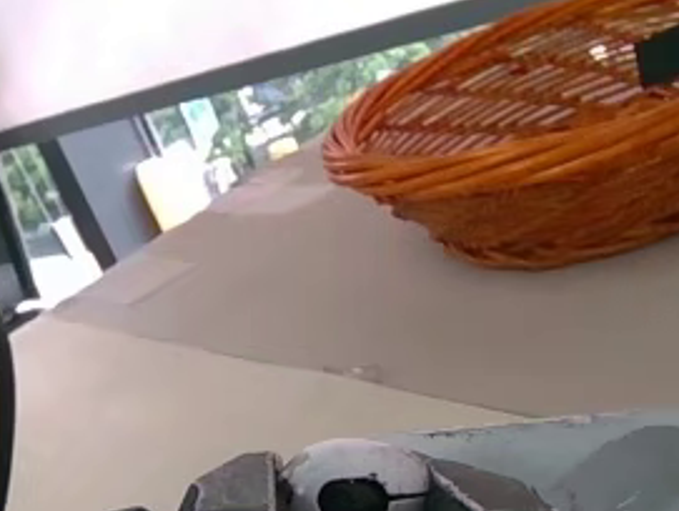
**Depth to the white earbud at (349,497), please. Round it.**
Roughly 9 centimeters from the viewpoint.

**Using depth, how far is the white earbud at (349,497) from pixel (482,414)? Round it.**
Straight line: 29 centimeters.

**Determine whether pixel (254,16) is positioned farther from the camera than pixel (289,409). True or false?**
True

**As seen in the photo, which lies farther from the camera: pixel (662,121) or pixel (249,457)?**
Pixel (662,121) is further.

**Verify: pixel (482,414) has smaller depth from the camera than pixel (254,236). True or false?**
True

